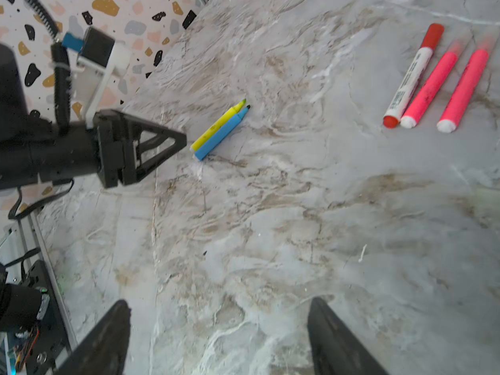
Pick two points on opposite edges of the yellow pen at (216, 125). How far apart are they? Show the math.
True size ≈ 12.1 cm
Opposite edges: (190, 150), (245, 99)
Size in the image = √((245 − 190)² + (150 − 99)²) = 75 px
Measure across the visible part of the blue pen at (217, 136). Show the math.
True size ≈ 11.8 cm
Opposite edges: (196, 157), (250, 105)
Size in the image = √((250 − 196)² + (157 − 105)²) = 75 px
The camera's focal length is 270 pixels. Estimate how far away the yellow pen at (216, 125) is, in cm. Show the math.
Depth = focal length × true size ÷ size in the image = 270 × 12.1 ÷ 75 = 43.6 cm
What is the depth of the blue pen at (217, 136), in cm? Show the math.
Depth = focal length × true size ÷ size in the image = 270 × 11.8 ÷ 75 = 42.5 cm
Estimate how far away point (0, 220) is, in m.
0.65
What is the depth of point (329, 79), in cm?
39.1
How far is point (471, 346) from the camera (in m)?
0.20
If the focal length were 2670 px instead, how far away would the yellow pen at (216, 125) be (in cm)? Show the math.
Depth = focal length × true size ÷ size in the image = 2670 × 12.1 ÷ 75 = 430.8 cm
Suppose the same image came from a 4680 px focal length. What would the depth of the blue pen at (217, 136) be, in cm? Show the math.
Depth = focal length × true size ÷ size in the image = 4680 × 11.8 ÷ 75 = 736.3 cm
